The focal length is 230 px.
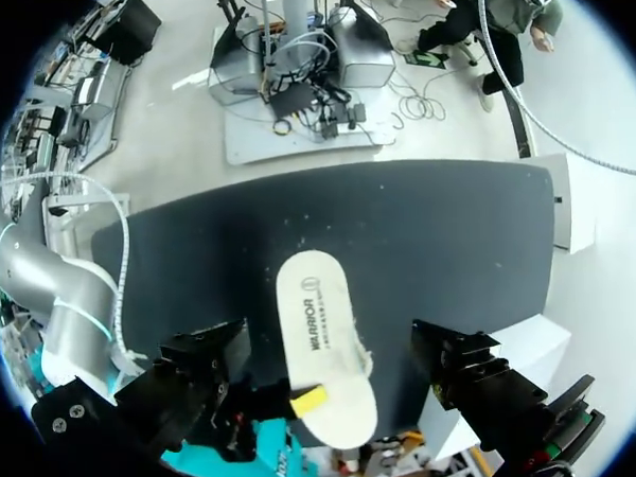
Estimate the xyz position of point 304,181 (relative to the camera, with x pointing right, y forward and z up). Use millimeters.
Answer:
(-20, 329, 85)

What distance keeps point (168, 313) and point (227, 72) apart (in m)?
0.88

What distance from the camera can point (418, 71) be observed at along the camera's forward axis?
941 millimetres

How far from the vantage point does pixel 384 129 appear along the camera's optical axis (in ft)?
3.05

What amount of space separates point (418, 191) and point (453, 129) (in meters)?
1.04

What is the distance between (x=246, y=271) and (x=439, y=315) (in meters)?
0.36

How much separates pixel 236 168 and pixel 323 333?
1026 mm

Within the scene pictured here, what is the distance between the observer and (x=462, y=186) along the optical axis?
0.33m

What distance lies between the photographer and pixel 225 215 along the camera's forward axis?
13.22 inches

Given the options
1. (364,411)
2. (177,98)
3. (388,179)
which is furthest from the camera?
(177,98)

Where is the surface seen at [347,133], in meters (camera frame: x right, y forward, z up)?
(0.125, 0.913, 0.469)

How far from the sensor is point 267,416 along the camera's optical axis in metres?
0.17

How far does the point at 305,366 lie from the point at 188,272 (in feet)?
0.91

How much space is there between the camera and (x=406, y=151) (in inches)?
39.72

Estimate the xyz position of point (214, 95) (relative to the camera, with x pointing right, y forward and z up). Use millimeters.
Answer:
(-459, 761, 626)

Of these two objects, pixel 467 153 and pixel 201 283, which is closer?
pixel 201 283

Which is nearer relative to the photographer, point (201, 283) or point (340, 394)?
point (340, 394)

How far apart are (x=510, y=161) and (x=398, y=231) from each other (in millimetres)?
1409

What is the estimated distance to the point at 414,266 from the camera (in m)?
0.35

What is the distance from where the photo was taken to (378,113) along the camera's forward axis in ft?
3.01

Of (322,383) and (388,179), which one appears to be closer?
(322,383)

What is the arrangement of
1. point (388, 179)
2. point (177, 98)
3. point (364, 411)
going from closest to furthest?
point (364, 411), point (388, 179), point (177, 98)

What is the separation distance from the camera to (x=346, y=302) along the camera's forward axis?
0.656 ft
